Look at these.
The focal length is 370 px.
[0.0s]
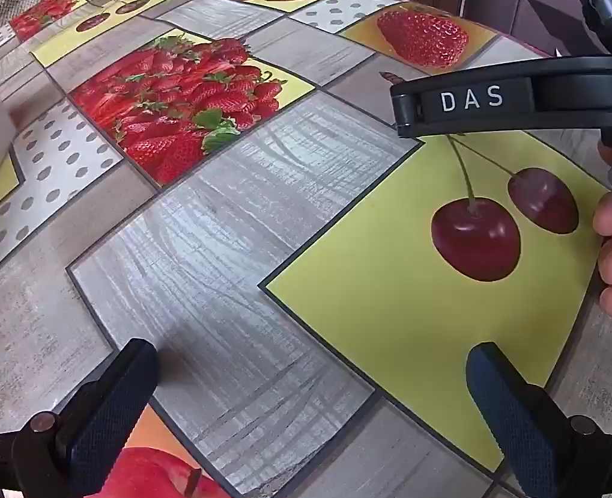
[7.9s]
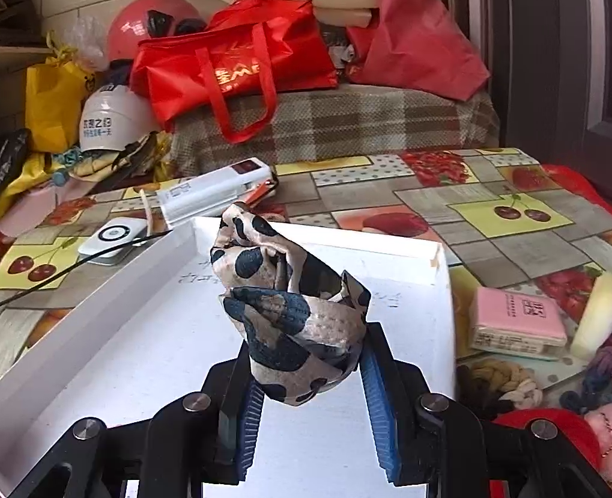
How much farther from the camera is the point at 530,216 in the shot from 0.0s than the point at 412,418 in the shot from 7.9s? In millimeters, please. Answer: 65mm.
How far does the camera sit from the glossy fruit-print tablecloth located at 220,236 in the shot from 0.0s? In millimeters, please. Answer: 140mm.
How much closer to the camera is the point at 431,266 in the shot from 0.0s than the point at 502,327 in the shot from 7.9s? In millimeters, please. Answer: 95mm.
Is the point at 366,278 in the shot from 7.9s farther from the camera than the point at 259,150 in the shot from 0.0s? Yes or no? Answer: Yes.
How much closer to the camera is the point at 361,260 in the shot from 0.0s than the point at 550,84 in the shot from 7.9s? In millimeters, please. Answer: 596mm.
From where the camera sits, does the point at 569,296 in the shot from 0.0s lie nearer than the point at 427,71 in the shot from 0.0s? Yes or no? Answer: Yes.
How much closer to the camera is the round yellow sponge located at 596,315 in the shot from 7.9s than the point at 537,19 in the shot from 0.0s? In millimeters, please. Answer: 187mm.
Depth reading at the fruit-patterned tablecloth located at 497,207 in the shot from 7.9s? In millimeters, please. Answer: 453mm.
